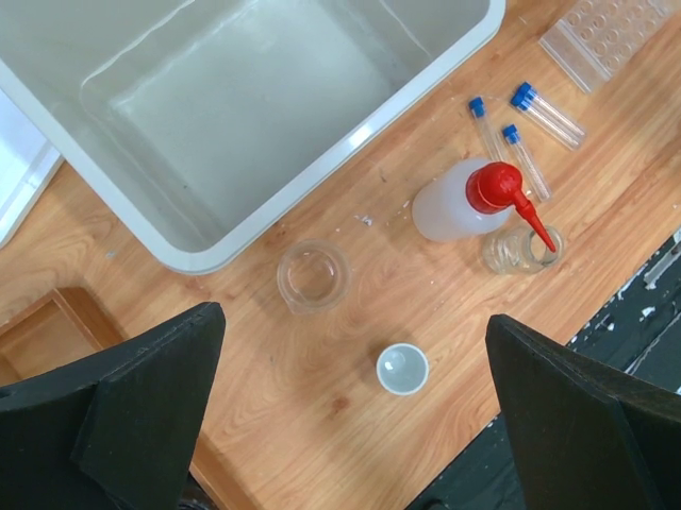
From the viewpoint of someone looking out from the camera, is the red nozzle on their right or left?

right

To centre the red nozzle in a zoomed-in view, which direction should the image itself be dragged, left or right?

left

